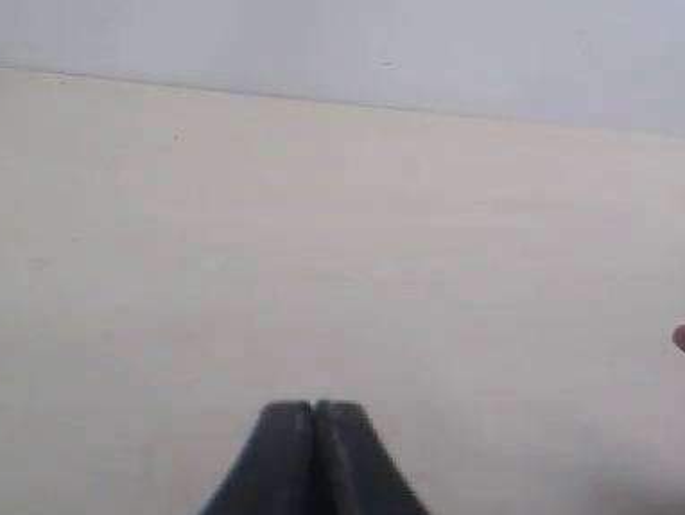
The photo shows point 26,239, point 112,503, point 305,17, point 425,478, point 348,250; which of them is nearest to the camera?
point 112,503

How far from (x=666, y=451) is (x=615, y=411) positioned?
34 mm

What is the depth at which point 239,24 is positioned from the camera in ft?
2.198

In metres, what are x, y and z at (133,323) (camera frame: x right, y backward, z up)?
(-0.109, -0.458, -0.035)

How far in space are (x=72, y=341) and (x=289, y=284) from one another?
0.142 metres

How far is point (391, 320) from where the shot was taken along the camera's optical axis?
1.764ft

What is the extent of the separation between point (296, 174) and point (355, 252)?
8.9 cm

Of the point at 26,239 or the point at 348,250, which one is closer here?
the point at 26,239

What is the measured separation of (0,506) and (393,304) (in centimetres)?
27.0

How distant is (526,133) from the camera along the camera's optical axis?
33.13 inches

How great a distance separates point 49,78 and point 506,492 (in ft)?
1.379

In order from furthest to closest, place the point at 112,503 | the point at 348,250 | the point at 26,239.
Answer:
1. the point at 348,250
2. the point at 26,239
3. the point at 112,503

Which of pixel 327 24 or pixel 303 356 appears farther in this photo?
pixel 327 24

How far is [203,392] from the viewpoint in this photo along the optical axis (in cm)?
43.8

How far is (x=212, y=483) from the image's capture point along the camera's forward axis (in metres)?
0.396

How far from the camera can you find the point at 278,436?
0.104 metres

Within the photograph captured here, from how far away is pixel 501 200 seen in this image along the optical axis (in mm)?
715

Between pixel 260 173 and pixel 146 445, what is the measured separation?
0.878ft

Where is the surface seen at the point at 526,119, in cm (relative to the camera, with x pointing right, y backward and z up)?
(17.9, -86.4, 13.5)

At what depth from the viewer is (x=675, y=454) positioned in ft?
1.735

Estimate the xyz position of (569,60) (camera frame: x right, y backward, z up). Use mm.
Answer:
(213, -835, 186)

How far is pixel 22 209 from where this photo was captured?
50.0 cm
